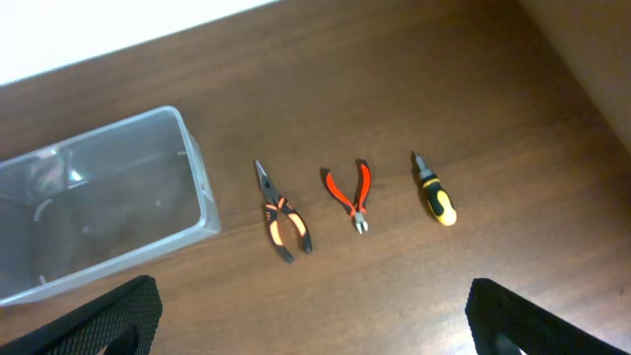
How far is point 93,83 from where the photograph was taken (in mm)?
592

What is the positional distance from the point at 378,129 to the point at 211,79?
0.313m

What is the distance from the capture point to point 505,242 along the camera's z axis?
0.462m

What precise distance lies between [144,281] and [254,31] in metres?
0.611

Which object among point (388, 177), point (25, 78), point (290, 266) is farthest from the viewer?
point (25, 78)

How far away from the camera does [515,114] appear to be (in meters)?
0.528

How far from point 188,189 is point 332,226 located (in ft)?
0.778

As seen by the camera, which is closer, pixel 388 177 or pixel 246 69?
pixel 388 177

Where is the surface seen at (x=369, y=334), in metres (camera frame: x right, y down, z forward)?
(0.077, 0.214, 0.432)

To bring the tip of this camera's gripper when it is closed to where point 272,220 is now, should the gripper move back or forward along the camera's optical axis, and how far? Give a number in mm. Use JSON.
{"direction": "forward", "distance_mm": 379}

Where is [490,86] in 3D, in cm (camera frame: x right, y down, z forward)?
(30.7, -15.6, 54.8)

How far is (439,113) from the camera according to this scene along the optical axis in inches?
21.09

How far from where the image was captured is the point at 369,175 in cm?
49.6

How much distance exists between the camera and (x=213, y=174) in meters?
0.520

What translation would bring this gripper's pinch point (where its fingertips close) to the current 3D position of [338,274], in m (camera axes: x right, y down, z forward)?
(0.038, 0.106, 0.365)

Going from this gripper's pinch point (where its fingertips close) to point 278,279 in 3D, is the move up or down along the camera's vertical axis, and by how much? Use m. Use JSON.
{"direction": "down", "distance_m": 0.114}

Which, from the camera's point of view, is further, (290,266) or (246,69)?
(246,69)

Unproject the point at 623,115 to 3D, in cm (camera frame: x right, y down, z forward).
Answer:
(48.8, -9.6, 49.8)

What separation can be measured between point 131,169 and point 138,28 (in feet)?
0.887

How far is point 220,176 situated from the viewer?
518 mm

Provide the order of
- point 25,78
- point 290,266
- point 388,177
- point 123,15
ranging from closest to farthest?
point 290,266
point 388,177
point 123,15
point 25,78

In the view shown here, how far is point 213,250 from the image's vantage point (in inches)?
18.88

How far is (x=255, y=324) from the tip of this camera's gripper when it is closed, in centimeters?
39.6

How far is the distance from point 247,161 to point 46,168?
0.960 feet

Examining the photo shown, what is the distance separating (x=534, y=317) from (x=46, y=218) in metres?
0.649

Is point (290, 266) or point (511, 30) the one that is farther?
point (511, 30)

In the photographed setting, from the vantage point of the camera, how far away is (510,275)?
0.447 meters
